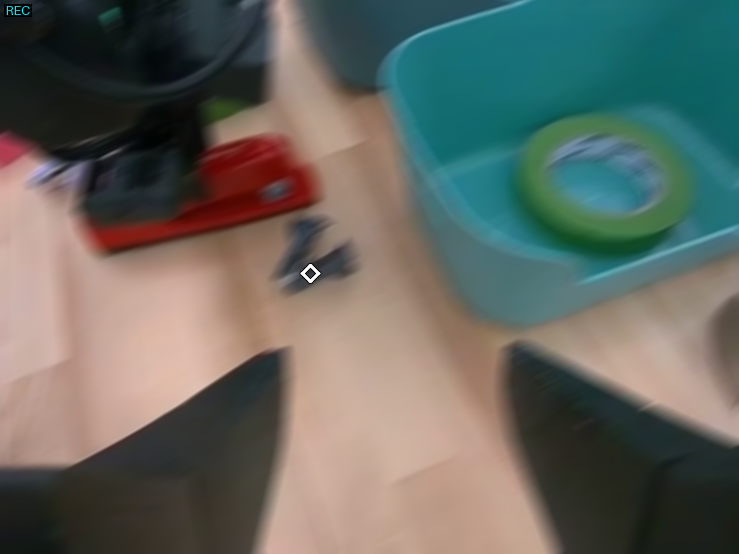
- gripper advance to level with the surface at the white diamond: 24.1 centimetres
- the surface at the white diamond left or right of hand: left
